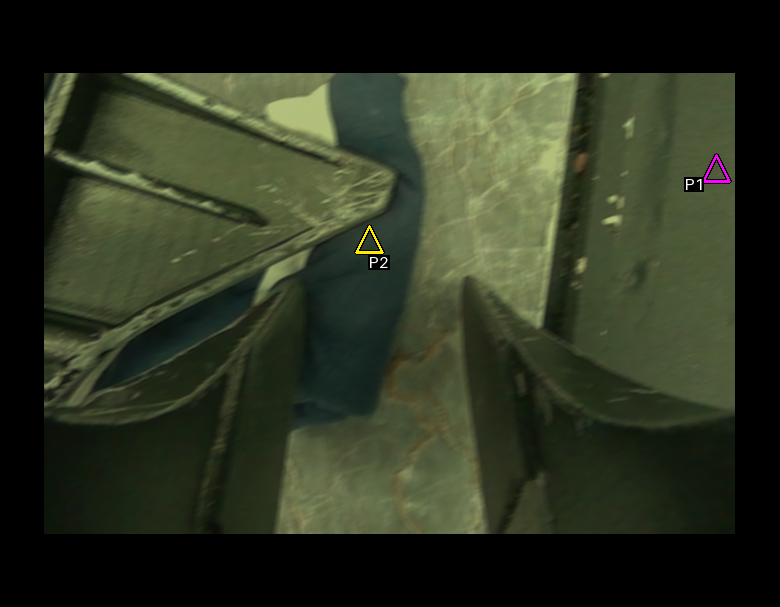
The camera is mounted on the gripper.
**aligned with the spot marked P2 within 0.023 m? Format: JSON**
{"result": true}

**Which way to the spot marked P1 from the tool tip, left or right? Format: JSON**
{"result": "right"}

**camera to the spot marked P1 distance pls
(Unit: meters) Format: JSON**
{"result_m": 0.140}

